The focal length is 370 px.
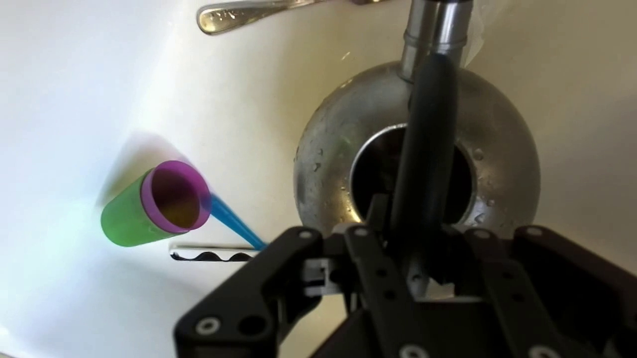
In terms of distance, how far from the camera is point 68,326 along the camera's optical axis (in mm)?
375

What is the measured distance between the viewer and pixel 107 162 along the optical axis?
0.400m

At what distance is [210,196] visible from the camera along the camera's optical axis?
0.421 m

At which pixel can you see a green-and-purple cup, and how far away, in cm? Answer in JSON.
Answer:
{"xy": [133, 216], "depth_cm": 36.5}

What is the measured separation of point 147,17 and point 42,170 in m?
0.208

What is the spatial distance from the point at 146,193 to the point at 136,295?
0.152 meters

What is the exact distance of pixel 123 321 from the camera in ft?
1.314

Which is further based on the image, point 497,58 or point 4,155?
point 4,155

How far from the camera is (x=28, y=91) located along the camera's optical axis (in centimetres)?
35.9

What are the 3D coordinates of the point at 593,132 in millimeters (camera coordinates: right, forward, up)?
(252, 338, 45)

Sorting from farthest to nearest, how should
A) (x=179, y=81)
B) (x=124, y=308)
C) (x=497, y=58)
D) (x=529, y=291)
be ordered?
(x=124, y=308)
(x=179, y=81)
(x=497, y=58)
(x=529, y=291)

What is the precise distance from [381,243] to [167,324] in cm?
38.7

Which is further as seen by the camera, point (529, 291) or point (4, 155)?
point (4, 155)

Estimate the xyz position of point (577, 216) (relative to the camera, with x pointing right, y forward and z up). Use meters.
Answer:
(0.260, 0.372, -0.037)

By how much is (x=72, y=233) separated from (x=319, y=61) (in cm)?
34.1

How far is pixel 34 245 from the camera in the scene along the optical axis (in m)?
0.402

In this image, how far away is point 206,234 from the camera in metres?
0.449

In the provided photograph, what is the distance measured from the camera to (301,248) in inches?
4.54
